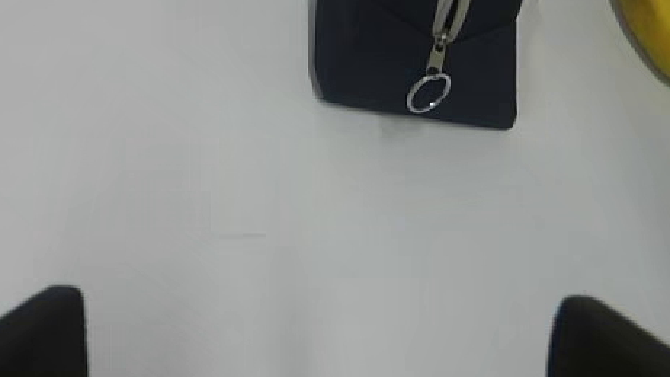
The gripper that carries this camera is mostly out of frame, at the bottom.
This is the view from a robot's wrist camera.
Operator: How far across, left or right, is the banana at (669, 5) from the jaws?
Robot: 21.9 centimeters right
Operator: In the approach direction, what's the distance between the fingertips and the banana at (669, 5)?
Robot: around 36.4 centimeters
